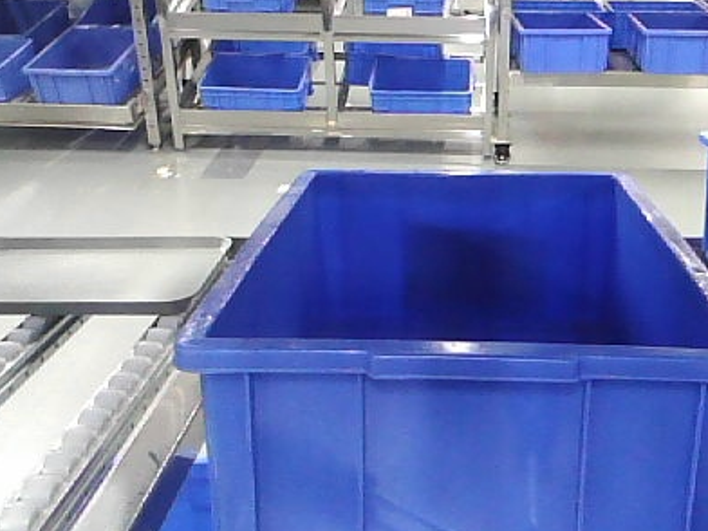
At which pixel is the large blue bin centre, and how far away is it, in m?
(405, 369), 0.510 m
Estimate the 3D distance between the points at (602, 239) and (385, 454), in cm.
48.0
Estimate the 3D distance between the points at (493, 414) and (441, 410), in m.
0.032
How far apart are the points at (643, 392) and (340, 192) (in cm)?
50.9
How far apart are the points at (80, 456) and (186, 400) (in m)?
0.095
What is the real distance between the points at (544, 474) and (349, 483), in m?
0.122
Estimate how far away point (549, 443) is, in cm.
54.7
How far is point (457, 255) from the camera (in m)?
0.979
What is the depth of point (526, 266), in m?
0.975
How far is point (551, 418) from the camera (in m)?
0.541
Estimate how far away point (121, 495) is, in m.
0.633
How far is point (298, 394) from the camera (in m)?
0.538
